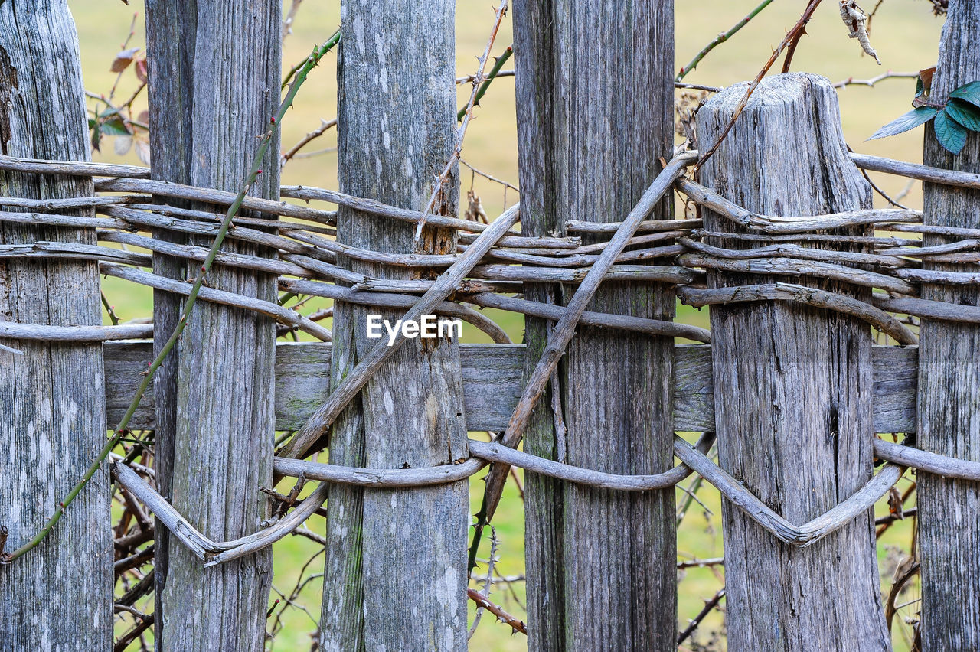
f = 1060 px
What's the end-to-end length of the green leaf at (906, 122) (centimetres)? Answer in a sentence.
Answer: The true length of the green leaf at (906, 122), not its pixel size, is 5.5 cm.
For this photo, is the green leaf at (906, 122) or the bare twig at (898, 589) closer to the camera? Answer in a sentence.
Answer: The nearer to the camera, of the green leaf at (906, 122) and the bare twig at (898, 589), is the green leaf.
The bare twig at (898, 589) to the split wooden plank at (504, 383), how far (centimetres)? Answer in a sentence.
Answer: As the crow flies, the bare twig at (898, 589) to the split wooden plank at (504, 383) is 40.1 cm.
I'm about to grab the split wooden plank at (504, 383). How wide is it (centimetres)? Answer in a sentence.
Answer: From the image, the width of the split wooden plank at (504, 383) is estimated at 6.4 cm.
